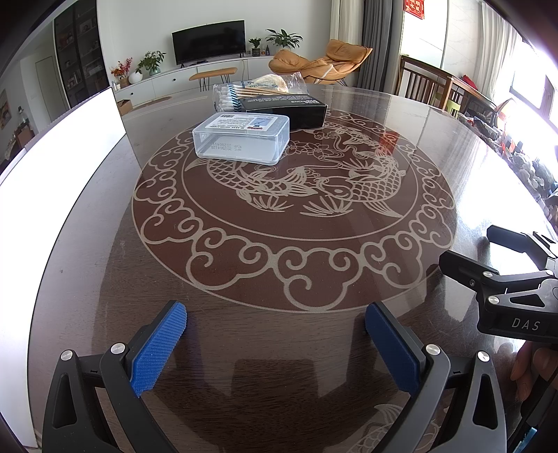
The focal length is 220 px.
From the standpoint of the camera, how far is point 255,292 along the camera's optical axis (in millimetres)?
124

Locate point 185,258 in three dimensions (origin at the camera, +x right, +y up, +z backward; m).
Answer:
(-0.060, -0.011, -0.138)

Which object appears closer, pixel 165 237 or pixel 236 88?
pixel 165 237

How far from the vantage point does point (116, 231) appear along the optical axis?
0.502ft

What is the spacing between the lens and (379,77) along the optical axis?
1.676 m

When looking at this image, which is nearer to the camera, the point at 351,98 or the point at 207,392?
the point at 207,392

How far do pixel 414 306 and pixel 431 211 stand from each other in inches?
4.23

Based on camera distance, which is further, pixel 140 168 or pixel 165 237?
pixel 140 168

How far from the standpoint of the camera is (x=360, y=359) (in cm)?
9.8

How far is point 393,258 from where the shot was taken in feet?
0.446

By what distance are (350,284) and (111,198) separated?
0.790ft

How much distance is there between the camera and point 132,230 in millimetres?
153

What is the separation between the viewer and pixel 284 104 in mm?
223

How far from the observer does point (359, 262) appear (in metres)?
0.135

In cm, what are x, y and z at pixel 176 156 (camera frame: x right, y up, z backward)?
(-11.2, 9.9, -21.7)

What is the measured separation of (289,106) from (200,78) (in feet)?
7.404

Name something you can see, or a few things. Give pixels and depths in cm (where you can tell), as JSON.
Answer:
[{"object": "black box", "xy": [284, 107], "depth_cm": 21.8}, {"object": "white container", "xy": [59, 181]}, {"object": "clear plastic case", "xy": [241, 139]}]

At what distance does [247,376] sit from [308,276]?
0.069 metres
